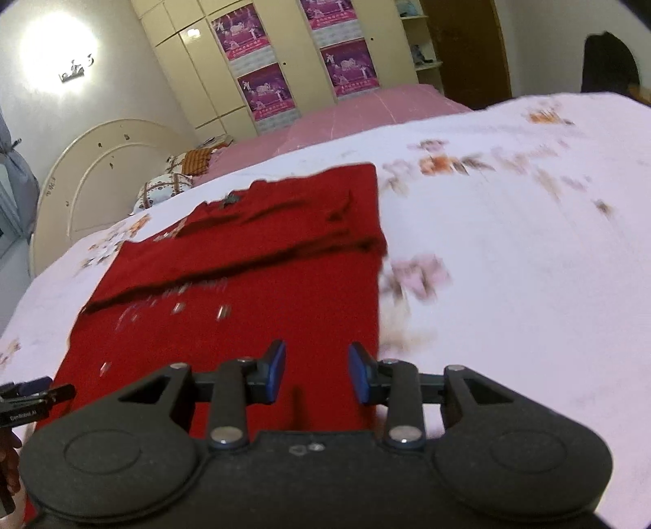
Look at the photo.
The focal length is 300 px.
Prompt: Which one is closer to the lens, the spot at pixel 227,79 or the spot at pixel 274,226, in this image?
Response: spot at pixel 274,226

Prompt: Does the camera see the spot at pixel 424,36 at a greater distance than the spot at pixel 335,189? Write 1 for yes and 0 for no.
Response: 1

Prompt: How far is it from the spot at pixel 424,36 over to the spot at pixel 164,83? Use metres.
Response: 2.52

Prompt: I need to know: is the spot at pixel 164,83 over 1 m from the camera? Write 1 for yes and 0 for no.
Response: 1

